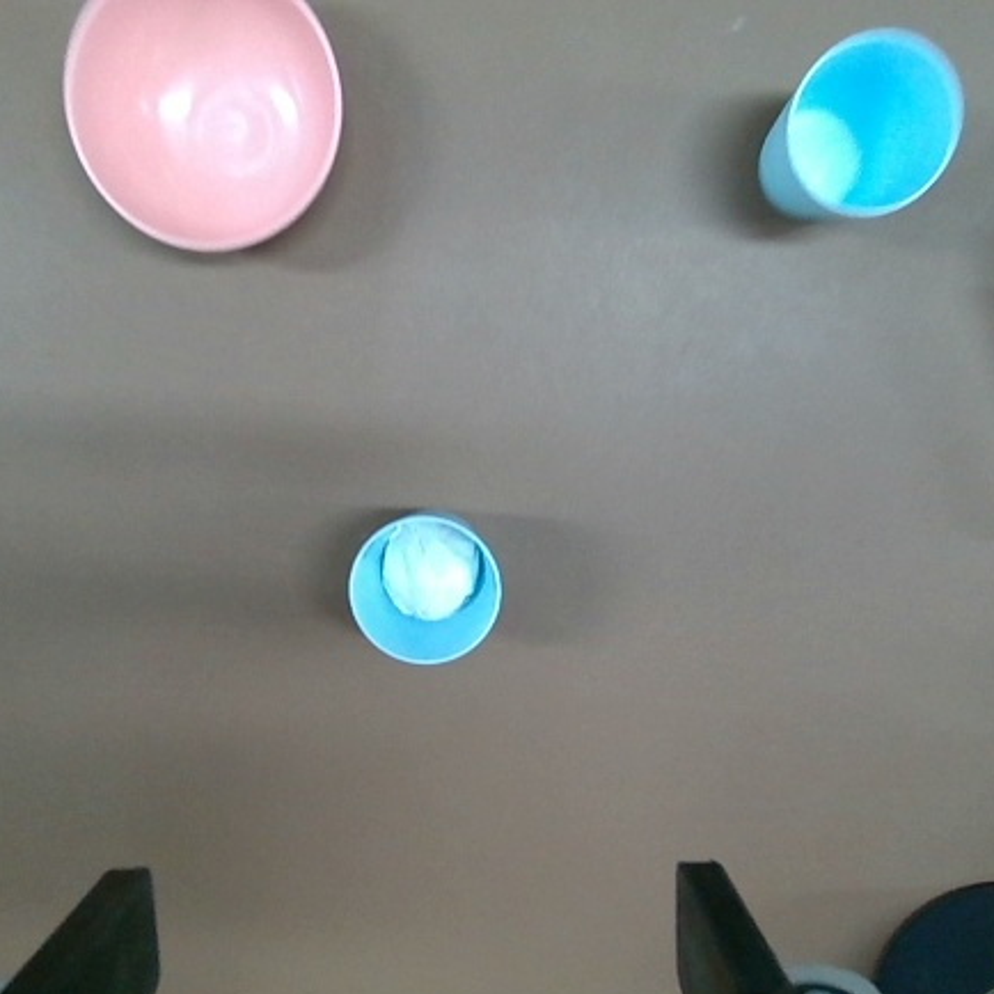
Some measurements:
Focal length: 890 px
Tell me which way, left or right, the TCP should go for the pink bowl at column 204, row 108. Answer: Left.
If I'm looking through this camera, how far away is the pink bowl (cm)? No need to be exact. Answer: 46 centimetres.
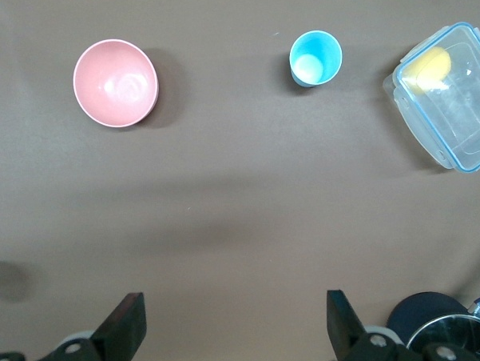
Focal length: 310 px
Tell me which way, left or right, the TCP should go for the blue cup at column 316, row 53. Answer: Right.
If I'm looking through this camera, how far away is the blue cup at column 316, row 53 (cm)? No need to be exact. Answer: 51 centimetres.
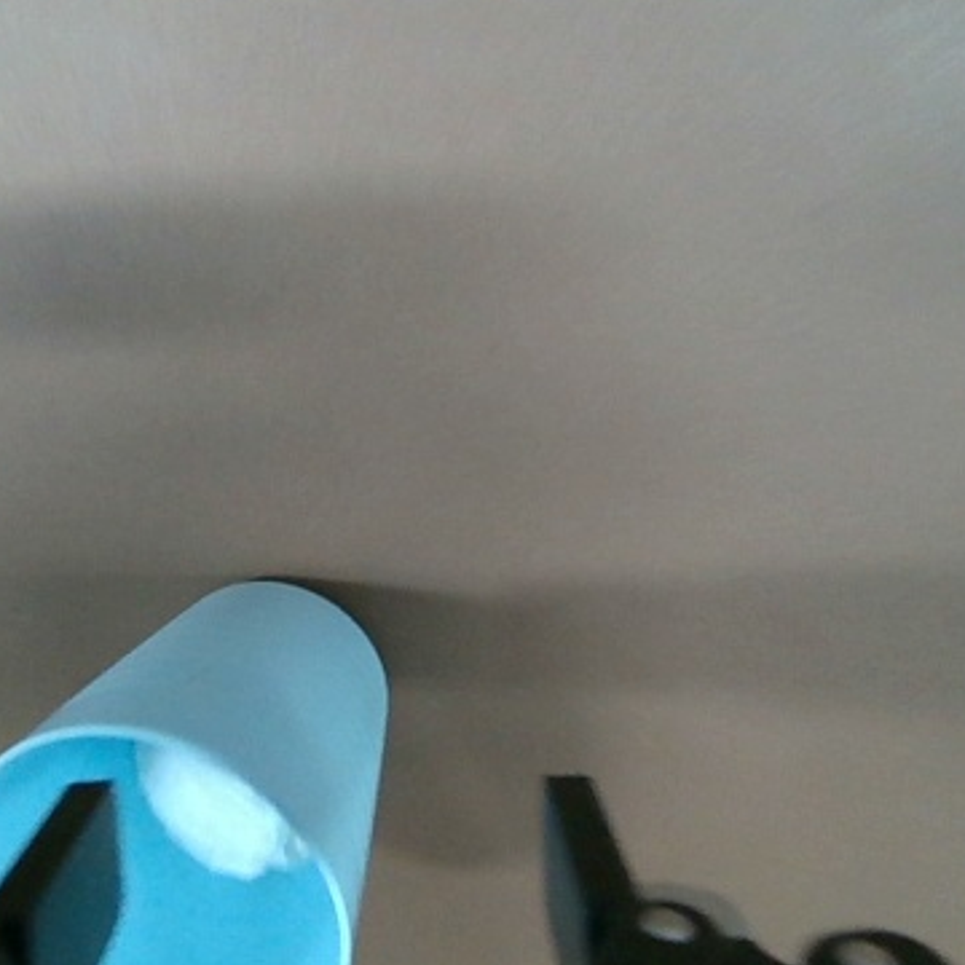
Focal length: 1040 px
Tell me which way, left or right, the TCP should go for the blue cup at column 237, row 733. Answer: Left.
If I'm looking through this camera, how far away is the blue cup (cm)? No need to be exact. Answer: 17 centimetres.
